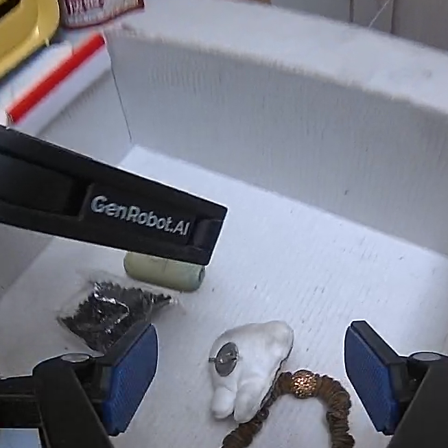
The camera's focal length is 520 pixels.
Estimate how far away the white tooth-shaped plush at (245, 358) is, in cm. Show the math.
Actual span ≈ 5.6 cm
Opposite edges: (214, 416), (265, 322)
Span in pixels = √((265 - 214)² + (416 - 322)²) = 107 px
Distance from the camera = focal length × actual span / span in pixels = 520 × 5.6 / 107 = 27.2 cm
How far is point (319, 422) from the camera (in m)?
0.257
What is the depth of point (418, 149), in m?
0.271
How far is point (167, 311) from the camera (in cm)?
31.1
